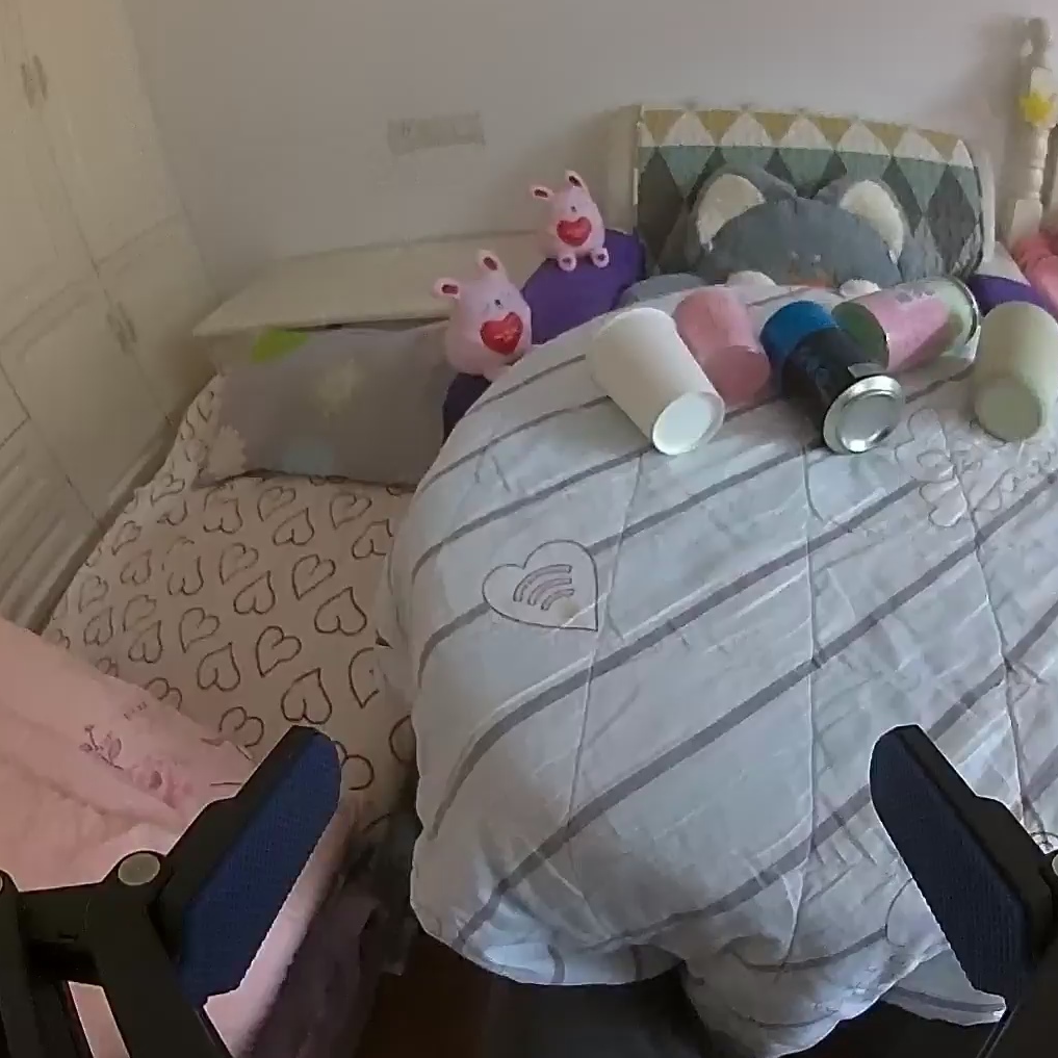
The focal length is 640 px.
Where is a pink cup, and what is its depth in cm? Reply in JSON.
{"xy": [722, 344], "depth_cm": 42.4}
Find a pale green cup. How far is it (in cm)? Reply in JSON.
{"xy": [1018, 368], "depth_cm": 37.5}
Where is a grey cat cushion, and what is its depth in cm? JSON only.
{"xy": [798, 233], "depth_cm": 92.9}
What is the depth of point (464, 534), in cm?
38.6
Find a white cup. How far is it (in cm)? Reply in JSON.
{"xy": [657, 379], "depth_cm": 39.8}
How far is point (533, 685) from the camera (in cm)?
31.1
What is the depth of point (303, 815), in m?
0.091
